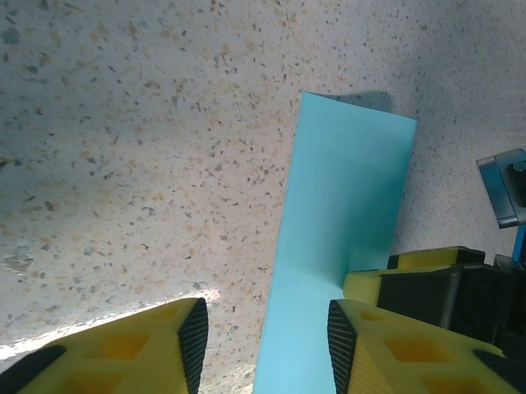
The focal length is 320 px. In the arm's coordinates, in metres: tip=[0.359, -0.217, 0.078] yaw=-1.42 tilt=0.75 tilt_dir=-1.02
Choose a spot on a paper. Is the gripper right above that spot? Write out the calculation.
Paper: at (351, 152)
Where the gripper would land: (171, 249)
Error right in the image ≈ 0.122 m
Error up in the image ≈ 0.038 m
Image right, in the arm's axes = (cos(yaw), sin(yaw)) = (cos(-1.42), sin(-1.42)) = (0.150, -0.989)
Image up, in the arm's axes = (-sin(yaw), cos(yaw)) = (0.989, 0.150)
Move = error right × image right + error up × image up = 0.122 × (0.150, -0.989) + 0.038 × (0.989, 0.150) = (0.056, -0.115) m
Goal = tip + move = (0.359, -0.217) + (0.056, -0.115) = (0.415, -0.332) m
Distance to move = √(0.056² + (-0.115)²) = 0.128 m
Lined up (within 0.02 m)? 0.128 ≥ 0.02, so no
